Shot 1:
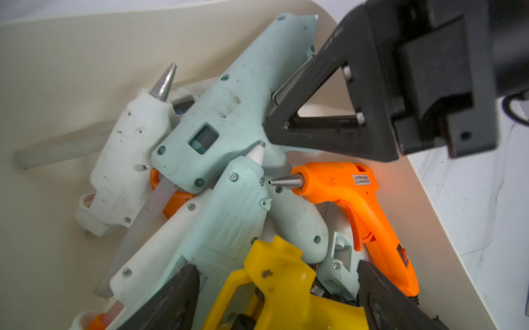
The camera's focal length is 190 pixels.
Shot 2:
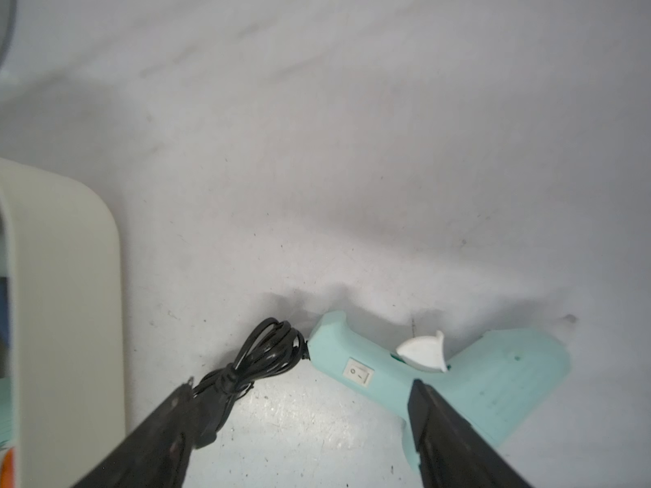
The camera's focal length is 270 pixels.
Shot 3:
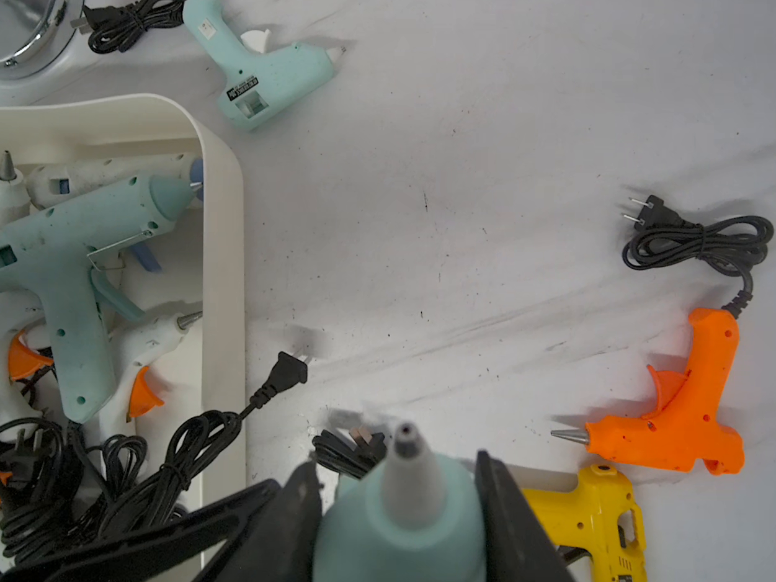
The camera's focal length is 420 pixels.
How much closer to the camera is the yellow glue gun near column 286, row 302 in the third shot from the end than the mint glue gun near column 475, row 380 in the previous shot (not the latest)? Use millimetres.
64 mm
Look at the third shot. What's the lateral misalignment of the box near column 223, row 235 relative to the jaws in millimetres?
133 mm to the left
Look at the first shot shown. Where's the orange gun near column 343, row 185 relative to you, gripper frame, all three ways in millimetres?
50 mm to the right, 16 mm up, 50 mm forward
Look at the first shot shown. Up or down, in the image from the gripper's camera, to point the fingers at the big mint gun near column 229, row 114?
up
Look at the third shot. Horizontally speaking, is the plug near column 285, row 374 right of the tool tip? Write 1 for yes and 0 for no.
0
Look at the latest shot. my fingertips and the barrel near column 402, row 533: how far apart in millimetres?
roughly 21 mm
